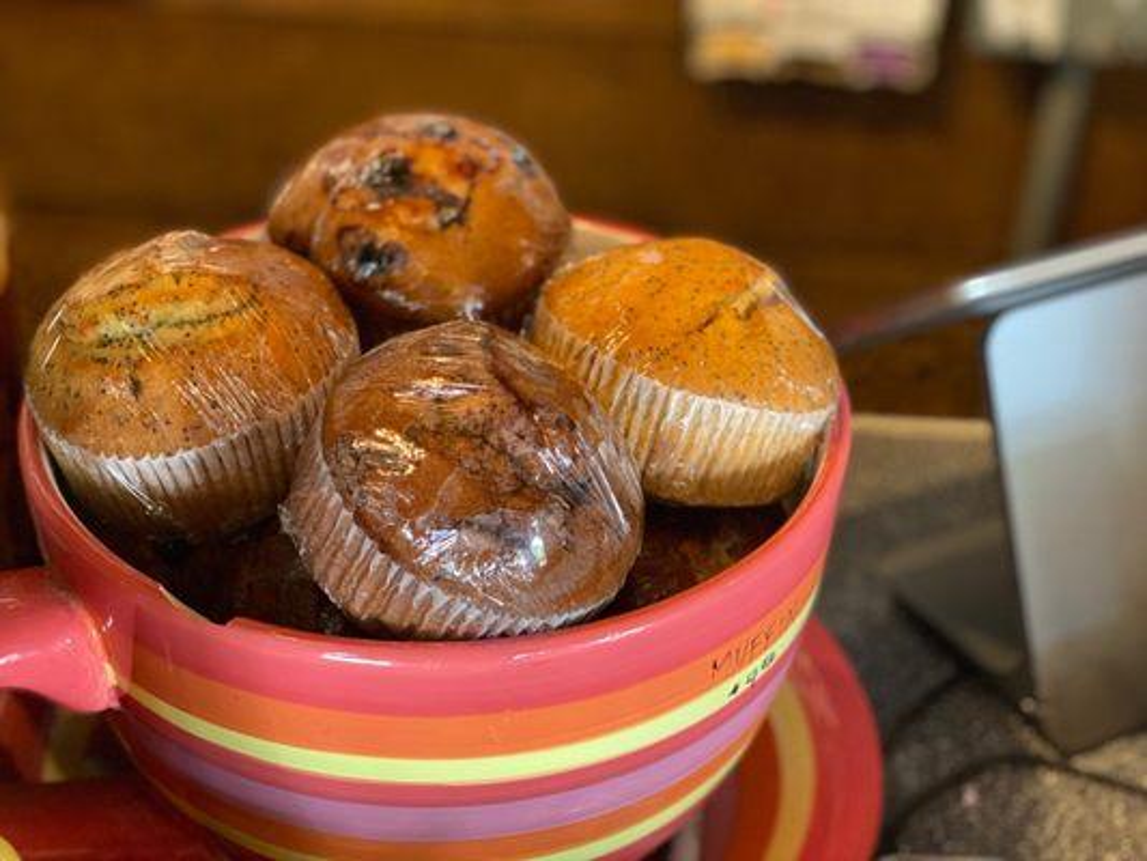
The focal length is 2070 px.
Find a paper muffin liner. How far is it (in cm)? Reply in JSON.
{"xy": [379, 571], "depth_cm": 50.7}
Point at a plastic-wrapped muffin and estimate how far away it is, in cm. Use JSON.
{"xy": [463, 489], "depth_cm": 50.9}
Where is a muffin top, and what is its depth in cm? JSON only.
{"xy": [186, 343], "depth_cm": 53.7}
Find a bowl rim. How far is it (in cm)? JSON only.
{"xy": [425, 651], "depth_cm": 49.2}
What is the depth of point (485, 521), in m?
0.505
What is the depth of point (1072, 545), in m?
0.675
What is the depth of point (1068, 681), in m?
0.676
